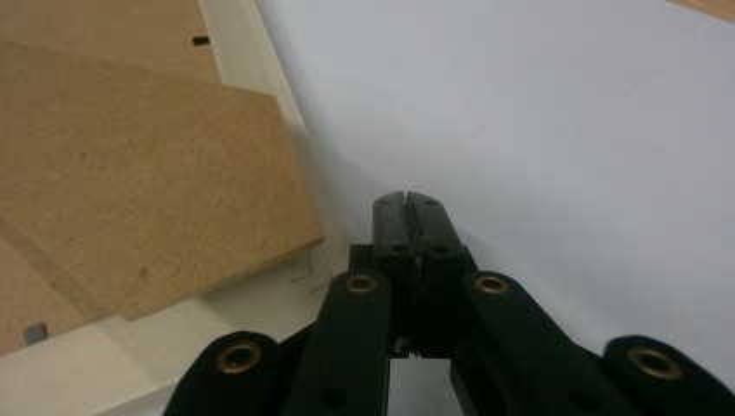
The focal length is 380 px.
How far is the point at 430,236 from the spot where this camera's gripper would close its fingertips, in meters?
0.029

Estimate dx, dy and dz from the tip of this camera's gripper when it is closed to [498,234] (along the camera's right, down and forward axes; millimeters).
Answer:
(36, 3, 17)

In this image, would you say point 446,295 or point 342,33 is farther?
point 342,33

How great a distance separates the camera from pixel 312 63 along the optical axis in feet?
0.561

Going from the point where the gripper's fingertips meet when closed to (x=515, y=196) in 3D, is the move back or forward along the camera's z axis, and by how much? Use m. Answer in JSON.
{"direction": "forward", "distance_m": 0.024}

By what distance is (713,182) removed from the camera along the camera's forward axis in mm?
138

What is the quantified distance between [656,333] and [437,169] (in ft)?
0.281

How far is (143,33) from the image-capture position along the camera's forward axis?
0.547 feet

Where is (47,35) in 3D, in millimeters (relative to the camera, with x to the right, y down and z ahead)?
(-136, -74, 160)

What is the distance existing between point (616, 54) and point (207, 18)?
191 millimetres

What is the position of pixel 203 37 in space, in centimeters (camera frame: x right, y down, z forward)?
(-7.5, -7.8, 17.1)

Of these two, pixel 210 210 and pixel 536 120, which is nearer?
pixel 210 210

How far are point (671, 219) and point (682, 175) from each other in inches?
0.83

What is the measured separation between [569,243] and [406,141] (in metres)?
0.069

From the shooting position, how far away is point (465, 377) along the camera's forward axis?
7.2 cm

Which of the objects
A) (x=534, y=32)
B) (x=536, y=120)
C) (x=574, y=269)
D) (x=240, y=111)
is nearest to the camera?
(x=240, y=111)

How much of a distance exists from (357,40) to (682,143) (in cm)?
14.2

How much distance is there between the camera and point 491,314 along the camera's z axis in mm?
64

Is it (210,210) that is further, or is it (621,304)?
(621,304)

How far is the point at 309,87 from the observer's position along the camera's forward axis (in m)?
0.164

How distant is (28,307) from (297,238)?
8.4 cm

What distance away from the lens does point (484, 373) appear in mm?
67

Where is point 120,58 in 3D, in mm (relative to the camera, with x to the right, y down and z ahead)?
(-104, -63, 158)

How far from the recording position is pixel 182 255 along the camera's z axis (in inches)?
3.19

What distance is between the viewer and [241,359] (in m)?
0.059

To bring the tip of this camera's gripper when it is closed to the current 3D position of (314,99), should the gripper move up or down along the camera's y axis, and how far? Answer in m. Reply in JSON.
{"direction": "up", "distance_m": 0.052}

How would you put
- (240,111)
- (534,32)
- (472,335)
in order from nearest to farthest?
(472,335) → (240,111) → (534,32)
